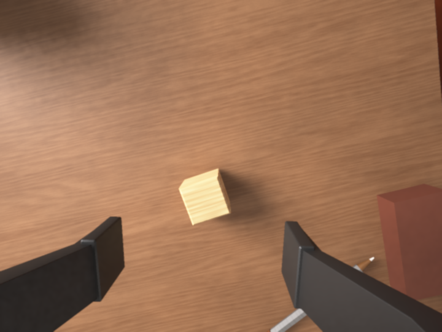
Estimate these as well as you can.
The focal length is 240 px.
camera distance the spot at pixel (x=97, y=163) minus the cube at pixel (x=205, y=196): 26 mm
depth of the spot at pixel (x=334, y=70): 182 mm
depth reading for the block at pixel (x=413, y=239): 184 mm
the spot at pixel (x=41, y=135) depth (from camera): 190 mm
depth reading for the spot at pixel (x=394, y=218): 183 mm
